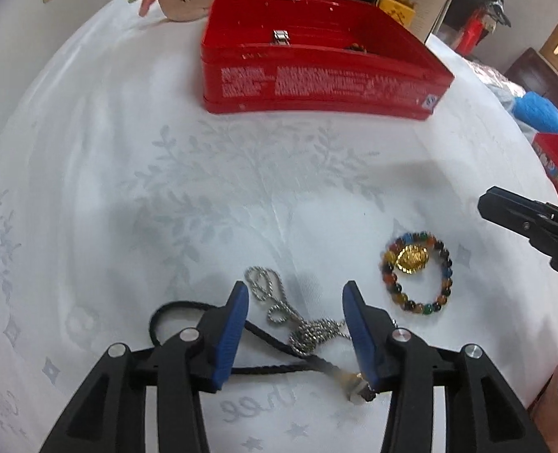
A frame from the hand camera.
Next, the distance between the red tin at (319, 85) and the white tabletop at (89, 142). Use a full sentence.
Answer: The red tin at (319, 85) and the white tabletop at (89, 142) are 22.2 cm apart.
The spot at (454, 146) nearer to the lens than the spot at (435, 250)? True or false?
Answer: false
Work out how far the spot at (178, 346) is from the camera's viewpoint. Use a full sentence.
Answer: The camera is separated from the spot at (178, 346) by 7.2 cm.
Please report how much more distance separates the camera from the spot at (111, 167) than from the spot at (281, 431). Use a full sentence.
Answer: In this image, the spot at (111, 167) is behind the spot at (281, 431) by roughly 6.1 cm.
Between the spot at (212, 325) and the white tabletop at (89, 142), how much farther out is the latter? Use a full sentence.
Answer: The white tabletop at (89, 142) sits deeper in the scene than the spot at (212, 325), by 9.7 cm.
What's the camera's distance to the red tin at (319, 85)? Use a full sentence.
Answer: From where the picture was taken, the red tin at (319, 85) is about 19.0 cm away.
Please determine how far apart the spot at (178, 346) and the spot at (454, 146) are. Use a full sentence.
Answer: The straight-line distance between the spot at (178, 346) and the spot at (454, 146) is 31.0 cm.
